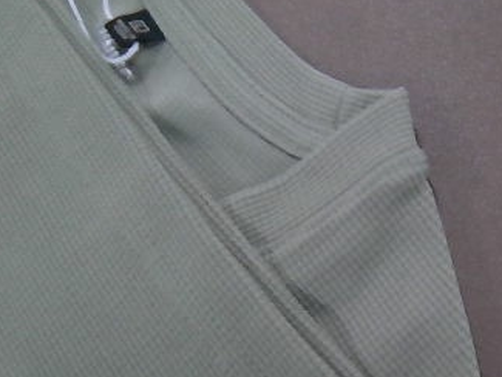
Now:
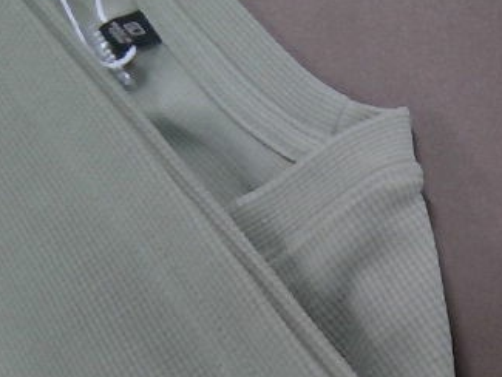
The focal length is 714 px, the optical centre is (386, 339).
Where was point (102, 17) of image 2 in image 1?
[108, 15]
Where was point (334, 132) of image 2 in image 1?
[333, 129]
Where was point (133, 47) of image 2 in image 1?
[136, 43]
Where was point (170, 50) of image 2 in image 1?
[174, 48]
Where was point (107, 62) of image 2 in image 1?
[110, 58]
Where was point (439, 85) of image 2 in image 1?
[443, 87]
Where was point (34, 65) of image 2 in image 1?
[37, 56]
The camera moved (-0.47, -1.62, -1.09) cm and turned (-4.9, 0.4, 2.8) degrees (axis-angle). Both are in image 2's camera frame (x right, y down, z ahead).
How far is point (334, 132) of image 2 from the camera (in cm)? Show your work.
In image 1: (333, 129)
Lens distortion: small
Corrected for the turn = (333, 129) rotated by (4.9, -0.4, -2.8) degrees = (314, 64)
Parallax in y = 64 − 132 = -68 px
Pixels from centre = 64 − 339 = -275 px
Depth = (focal length × move down − pixels from centre × move ahead) / parallax = (714 × (-1.62) − (-275) × (-1.09)) / (-68) = (-1156.68 − 299.75) / (-68) = -1456.43 / (-68) = 21.4 cm
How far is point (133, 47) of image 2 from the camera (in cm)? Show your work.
In image 1: (136, 43)
Lens distortion: small
Corrected for the turn = (136, 43) rotated by (4.9, -0.4, -2.8) degrees = (104, -19)
Parallax in y = -19 − 47 = -66 px
Pixels from centre = -19 − 339 = -358 px
Depth = (focal length × move down − pixels from centre × move ahead) / parallax = (714 × (-1.62) − (-358) × (-1.09)) / (-66) = (-1156.68 − 390.22) / (-66) = -1546.9 / (-66) = 23.4 cm
